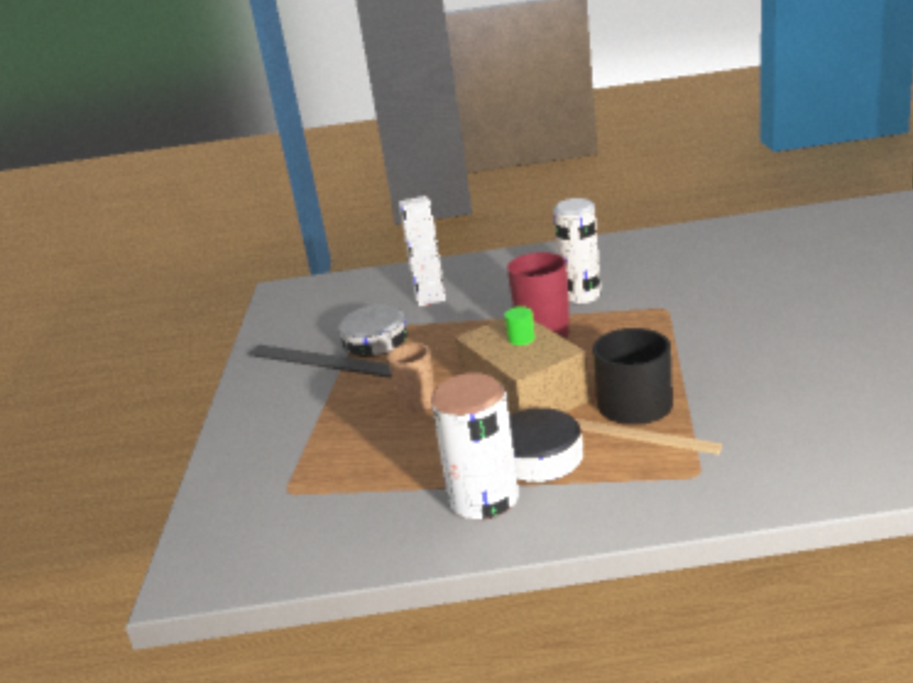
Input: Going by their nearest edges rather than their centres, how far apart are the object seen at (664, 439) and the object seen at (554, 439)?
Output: 0.6 inches.
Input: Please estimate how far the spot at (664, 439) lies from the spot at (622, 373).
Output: 3.0 inches.
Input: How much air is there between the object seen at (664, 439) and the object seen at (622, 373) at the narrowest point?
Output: 0.4 inches.
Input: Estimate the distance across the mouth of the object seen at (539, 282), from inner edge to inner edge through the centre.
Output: 2.6 inches.
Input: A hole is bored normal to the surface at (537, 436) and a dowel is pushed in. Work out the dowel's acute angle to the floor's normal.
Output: 0 degrees.
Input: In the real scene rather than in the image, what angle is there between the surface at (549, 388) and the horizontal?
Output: 90 degrees.
